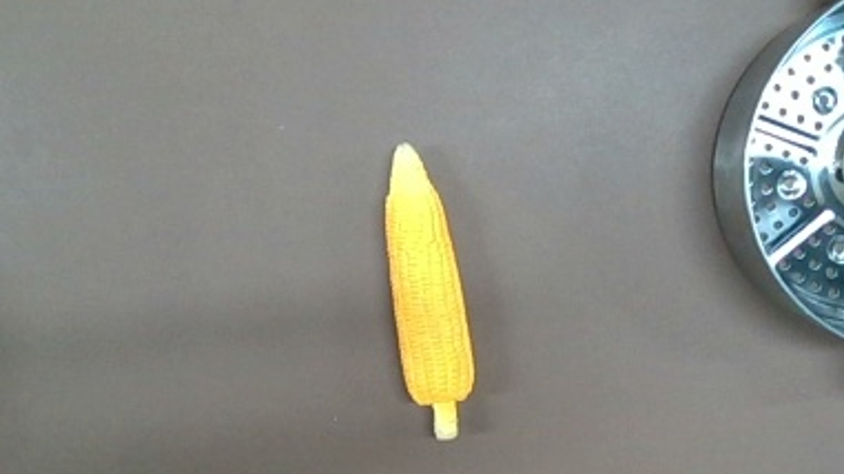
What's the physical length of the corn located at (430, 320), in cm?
~20.9 centimetres.
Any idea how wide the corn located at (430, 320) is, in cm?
~4.7 centimetres.
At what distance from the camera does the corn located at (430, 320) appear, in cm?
~58.2 centimetres.
